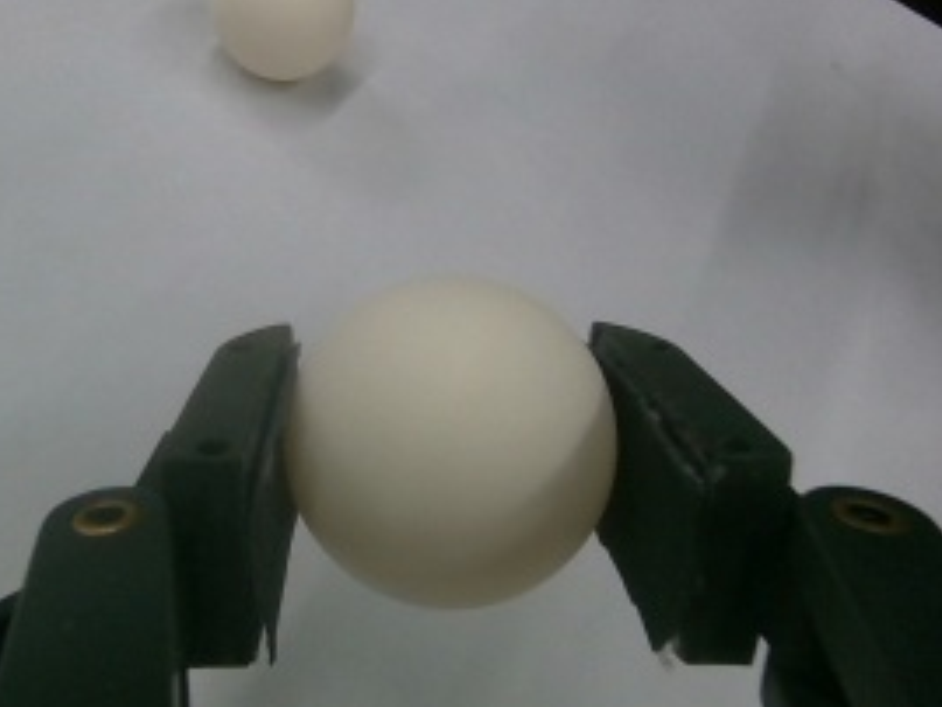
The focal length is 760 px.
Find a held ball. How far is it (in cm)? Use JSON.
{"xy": [449, 435], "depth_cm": 7.0}
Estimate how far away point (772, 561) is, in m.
0.064
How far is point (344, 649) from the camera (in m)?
0.144
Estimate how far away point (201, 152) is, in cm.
19.9
